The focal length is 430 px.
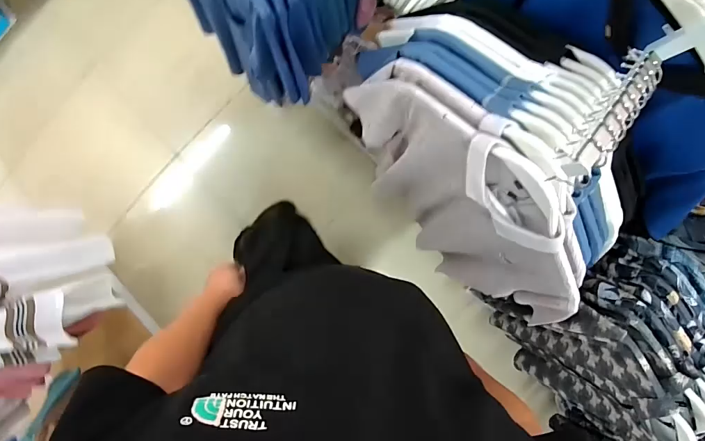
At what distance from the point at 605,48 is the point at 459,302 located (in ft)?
3.600

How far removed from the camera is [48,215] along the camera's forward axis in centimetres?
125.4

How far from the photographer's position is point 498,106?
0.494 metres

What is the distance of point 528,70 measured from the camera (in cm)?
49.9

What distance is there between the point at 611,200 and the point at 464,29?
32.2cm

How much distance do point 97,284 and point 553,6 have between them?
1.298m

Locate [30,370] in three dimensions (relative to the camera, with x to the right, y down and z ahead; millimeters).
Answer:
(-643, 291, 637)

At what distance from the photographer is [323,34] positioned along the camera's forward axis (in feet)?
2.346

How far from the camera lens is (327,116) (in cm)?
151.3

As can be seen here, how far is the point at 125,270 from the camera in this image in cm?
150.5

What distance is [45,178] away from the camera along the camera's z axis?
1480mm

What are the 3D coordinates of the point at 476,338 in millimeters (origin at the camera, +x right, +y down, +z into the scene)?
(454, 418, 1459)

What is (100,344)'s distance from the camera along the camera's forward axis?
149.8 cm

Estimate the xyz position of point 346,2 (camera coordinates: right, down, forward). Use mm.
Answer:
(-4, -389, 693)

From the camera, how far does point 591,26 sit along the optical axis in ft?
1.516
